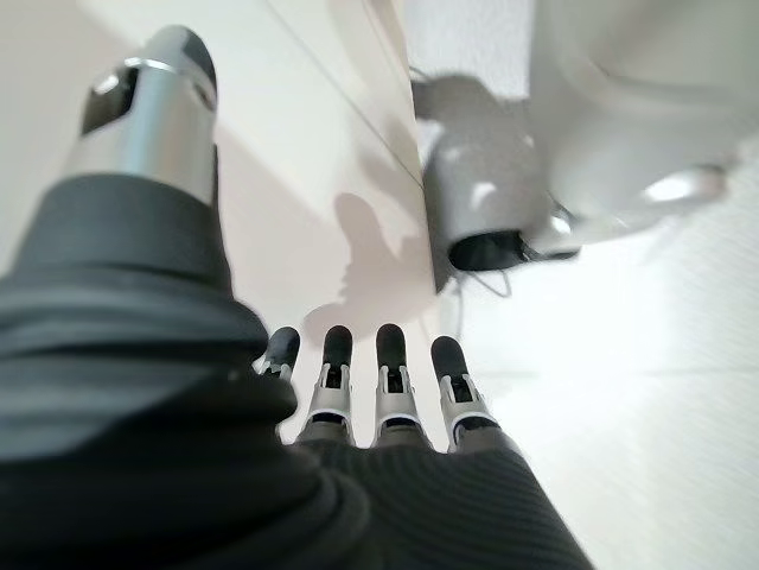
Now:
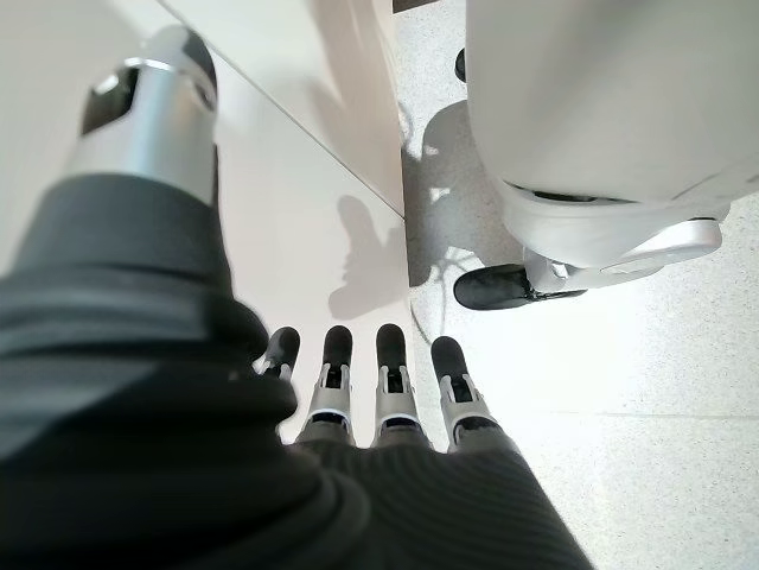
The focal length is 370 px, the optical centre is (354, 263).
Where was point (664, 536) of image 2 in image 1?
[708, 494]
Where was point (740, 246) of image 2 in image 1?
out of view
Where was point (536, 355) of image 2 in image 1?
[563, 317]
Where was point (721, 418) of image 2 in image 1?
out of view
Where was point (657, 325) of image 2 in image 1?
[690, 279]
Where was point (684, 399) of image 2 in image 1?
[723, 353]
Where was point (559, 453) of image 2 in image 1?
[591, 414]
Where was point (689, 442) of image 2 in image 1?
[730, 396]
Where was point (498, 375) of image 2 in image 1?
[524, 340]
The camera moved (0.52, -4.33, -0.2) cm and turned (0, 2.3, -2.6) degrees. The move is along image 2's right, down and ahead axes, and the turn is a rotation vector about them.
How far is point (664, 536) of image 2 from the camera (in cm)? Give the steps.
Same point in image 1: (708, 494)
Lens distortion: too large to triangulate
Depth by eye ≈ 46.4 cm
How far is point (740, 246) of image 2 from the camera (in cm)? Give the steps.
Same point in image 1: out of view, so can't triangulate
Depth by eye ≈ 49.8 cm
